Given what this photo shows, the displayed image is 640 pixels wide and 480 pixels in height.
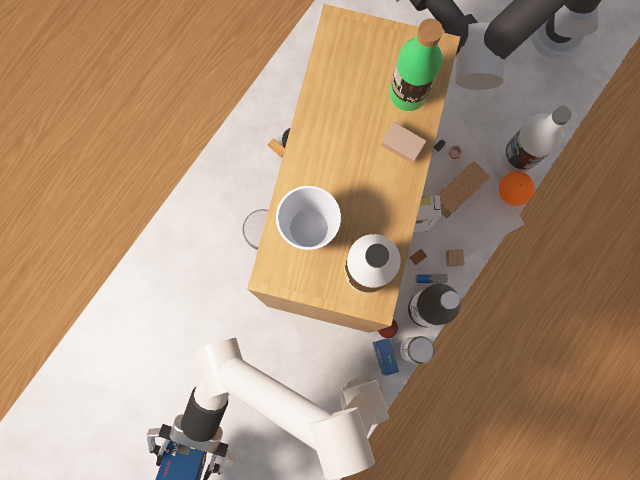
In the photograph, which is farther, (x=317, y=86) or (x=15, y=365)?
(x=15, y=365)

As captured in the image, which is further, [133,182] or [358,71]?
[133,182]

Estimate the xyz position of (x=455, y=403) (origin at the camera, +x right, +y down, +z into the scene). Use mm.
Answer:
(389, 470, 2189)

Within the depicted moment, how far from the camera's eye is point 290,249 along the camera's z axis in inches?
44.73

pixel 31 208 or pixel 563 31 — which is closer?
pixel 563 31

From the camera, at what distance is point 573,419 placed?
85.97 inches

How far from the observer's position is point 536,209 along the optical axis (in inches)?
89.40

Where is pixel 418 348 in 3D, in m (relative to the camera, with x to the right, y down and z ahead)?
(0.188, 0.207, 1.452)

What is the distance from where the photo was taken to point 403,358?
5.168 feet

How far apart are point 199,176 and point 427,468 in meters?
1.101

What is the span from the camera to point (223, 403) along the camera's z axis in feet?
3.835

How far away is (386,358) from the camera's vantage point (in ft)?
4.918

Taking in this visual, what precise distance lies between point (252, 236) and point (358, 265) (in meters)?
0.620

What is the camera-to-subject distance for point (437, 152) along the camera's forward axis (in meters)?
1.644

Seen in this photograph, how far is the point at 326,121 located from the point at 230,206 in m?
0.515

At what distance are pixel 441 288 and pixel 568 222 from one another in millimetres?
1027

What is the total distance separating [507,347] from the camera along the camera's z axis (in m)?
2.212
